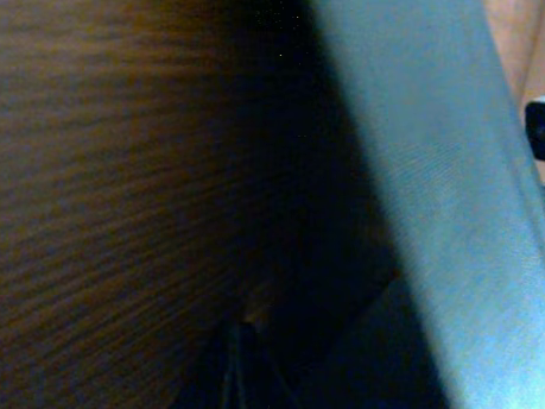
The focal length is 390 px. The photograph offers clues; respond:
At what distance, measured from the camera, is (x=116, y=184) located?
0.210 feet

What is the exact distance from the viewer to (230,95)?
0.08 meters

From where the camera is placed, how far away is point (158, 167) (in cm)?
7.1

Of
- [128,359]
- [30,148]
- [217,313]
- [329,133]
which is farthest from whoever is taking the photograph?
[329,133]

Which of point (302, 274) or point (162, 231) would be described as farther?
point (302, 274)

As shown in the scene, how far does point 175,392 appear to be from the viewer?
8.8cm

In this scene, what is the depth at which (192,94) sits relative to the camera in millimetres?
74

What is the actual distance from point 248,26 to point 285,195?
4.6 centimetres

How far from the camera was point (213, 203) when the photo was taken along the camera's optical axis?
0.282 ft

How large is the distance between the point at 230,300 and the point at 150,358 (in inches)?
1.04

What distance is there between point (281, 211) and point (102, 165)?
0.195ft

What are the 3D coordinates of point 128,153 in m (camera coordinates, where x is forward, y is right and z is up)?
(0.065, -0.025, 0.009)

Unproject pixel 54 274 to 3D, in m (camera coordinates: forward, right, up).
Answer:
(0.058, -0.034, -0.011)

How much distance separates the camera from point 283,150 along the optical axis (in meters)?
0.10

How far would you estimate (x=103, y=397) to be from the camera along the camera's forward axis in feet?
0.23

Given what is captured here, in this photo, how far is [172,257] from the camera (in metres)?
0.08

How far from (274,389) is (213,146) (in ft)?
0.16

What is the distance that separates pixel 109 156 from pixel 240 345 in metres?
0.04

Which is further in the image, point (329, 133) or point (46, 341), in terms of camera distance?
point (329, 133)

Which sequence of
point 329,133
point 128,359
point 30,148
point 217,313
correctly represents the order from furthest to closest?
1. point 329,133
2. point 217,313
3. point 128,359
4. point 30,148

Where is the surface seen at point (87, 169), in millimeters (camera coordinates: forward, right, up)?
(59, -30, 6)

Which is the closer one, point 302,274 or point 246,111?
point 246,111
